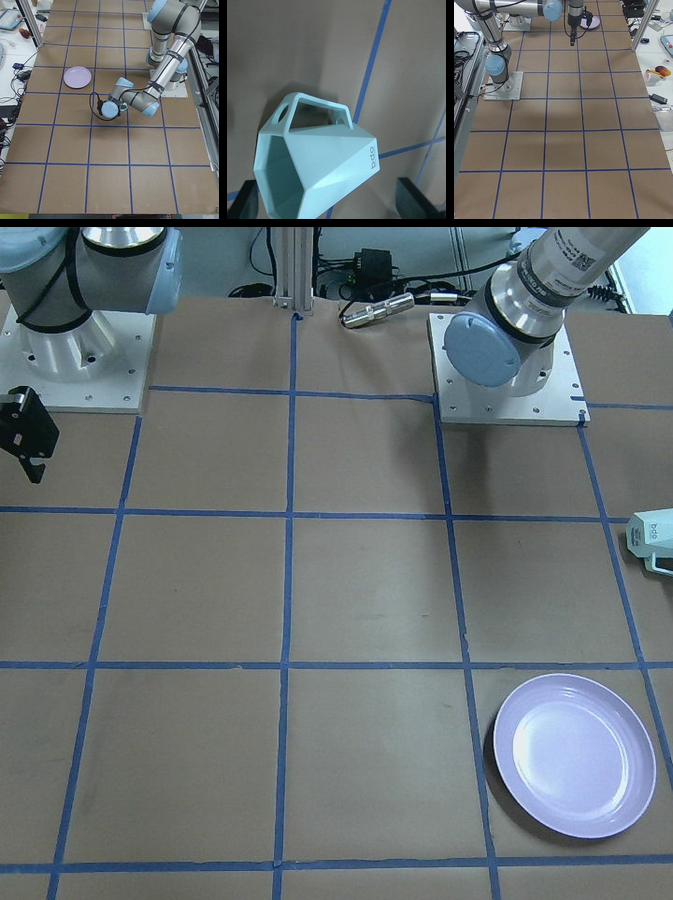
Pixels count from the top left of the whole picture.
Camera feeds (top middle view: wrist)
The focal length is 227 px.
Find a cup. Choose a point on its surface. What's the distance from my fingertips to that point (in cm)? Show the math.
Where the fingertips would meet: pixel (325, 184), depth ≈ 16.0 cm
Cup: pixel (316, 170), depth ≈ 17.0 cm
Forward = object depth - fingertip depth = 17.0 - 16.0 = 1.0 cm
Right of the fingertips ≈ -0.6 cm
Down from the fingertips ≈ -0.7 cm
Total distance = √(forward² + right² + down²) = √(1.0² + (-0.6)² + (-0.7)²) = 1.4 cm
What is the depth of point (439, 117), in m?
0.421
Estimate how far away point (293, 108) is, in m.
0.191
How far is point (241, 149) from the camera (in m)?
0.207
